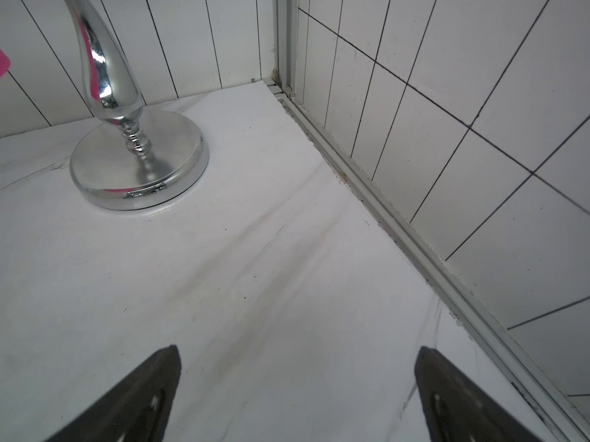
The spot at column 500, row 366 and the spot at column 552, row 16: which is further from the camera? Answer in a sentence.
Answer: The spot at column 500, row 366 sits farther back.
What's the distance from my viewpoint to the spot at column 530, row 209 in centimetres? Round it. Tell me briefly.
Answer: Maybe 21 centimeters.
Could you check which is nearer to the camera, the spot at column 395, row 276 or the spot at column 325, row 51? Answer in a sentence.
Answer: The spot at column 395, row 276 is closest.
dist the spot at column 552, row 16 to the spot at column 166, row 227 in centimetres? Round it. Answer in a sentence.
Answer: My estimate is 35 centimeters.
Would you say the spot at column 80, row 270 lies more than 10 centimeters from where the camera is?
Answer: yes
